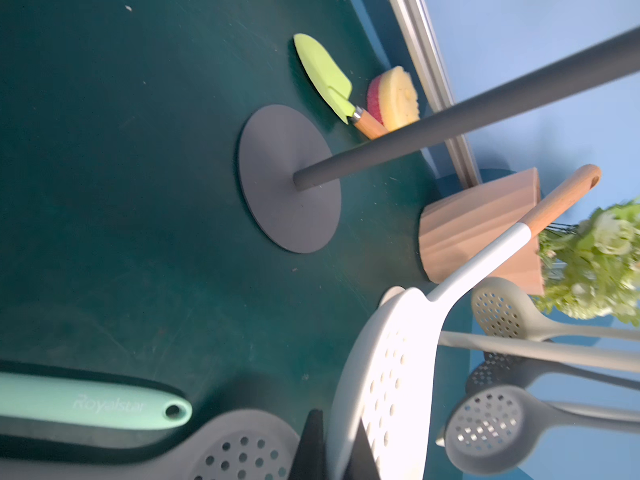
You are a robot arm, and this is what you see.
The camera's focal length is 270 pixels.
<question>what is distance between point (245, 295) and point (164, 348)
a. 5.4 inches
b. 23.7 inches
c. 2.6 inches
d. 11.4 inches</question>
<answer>c</answer>
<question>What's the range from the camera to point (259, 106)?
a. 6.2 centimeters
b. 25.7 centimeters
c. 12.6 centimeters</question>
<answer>b</answer>
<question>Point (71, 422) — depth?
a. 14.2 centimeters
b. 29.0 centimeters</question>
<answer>a</answer>
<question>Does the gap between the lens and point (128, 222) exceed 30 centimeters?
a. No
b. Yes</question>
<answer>a</answer>
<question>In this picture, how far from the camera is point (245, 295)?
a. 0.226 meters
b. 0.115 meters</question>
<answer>a</answer>
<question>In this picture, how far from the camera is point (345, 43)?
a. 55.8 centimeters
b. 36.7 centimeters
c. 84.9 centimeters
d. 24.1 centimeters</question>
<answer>b</answer>
